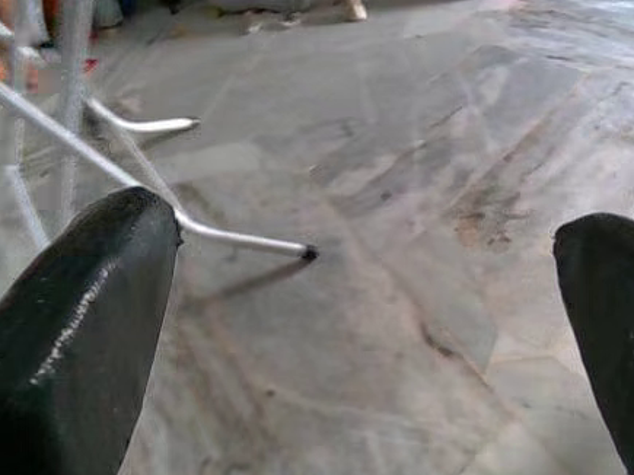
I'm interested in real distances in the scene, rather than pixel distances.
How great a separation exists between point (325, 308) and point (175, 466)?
1.165ft

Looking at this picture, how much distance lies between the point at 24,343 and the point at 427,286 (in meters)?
1.04

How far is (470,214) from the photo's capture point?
1.19 m

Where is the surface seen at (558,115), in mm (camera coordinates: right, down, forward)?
(583, -293, 1395)

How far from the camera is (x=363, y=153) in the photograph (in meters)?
1.36

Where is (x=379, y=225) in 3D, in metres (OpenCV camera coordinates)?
(0.127, -0.025, 1.195)

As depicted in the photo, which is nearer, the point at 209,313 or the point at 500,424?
the point at 500,424

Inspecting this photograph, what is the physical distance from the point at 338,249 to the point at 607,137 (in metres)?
0.69

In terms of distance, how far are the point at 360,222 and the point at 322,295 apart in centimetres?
19.9

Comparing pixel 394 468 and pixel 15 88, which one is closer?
pixel 394 468

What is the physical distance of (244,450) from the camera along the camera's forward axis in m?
0.91

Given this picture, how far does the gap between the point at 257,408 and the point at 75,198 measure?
69.6cm

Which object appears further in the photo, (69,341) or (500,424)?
(500,424)

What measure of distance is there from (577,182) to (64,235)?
1.29 meters

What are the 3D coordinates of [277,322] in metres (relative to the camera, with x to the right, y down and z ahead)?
(-0.069, 0.151, 1.054)

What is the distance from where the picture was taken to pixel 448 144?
4.441 ft

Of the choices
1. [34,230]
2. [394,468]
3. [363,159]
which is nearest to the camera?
[394,468]

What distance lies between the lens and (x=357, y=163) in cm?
133.7

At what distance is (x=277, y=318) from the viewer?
1.06 m

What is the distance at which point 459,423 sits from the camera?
89.8cm

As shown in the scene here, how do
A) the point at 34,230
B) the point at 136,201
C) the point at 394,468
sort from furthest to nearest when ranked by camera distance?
the point at 34,230
the point at 394,468
the point at 136,201

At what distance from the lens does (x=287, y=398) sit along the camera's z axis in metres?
0.95

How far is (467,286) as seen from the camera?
1.06 meters
